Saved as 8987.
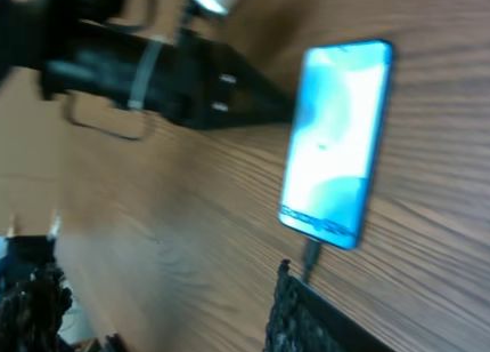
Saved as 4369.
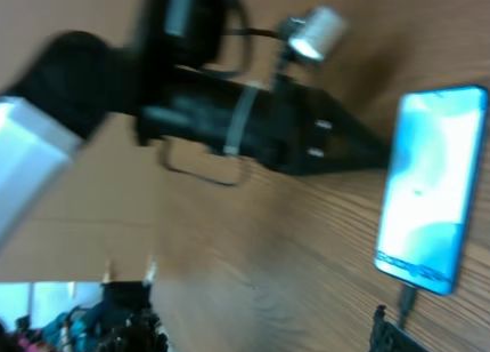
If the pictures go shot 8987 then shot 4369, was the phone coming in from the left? yes
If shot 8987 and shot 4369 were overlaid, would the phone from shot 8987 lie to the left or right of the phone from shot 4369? left
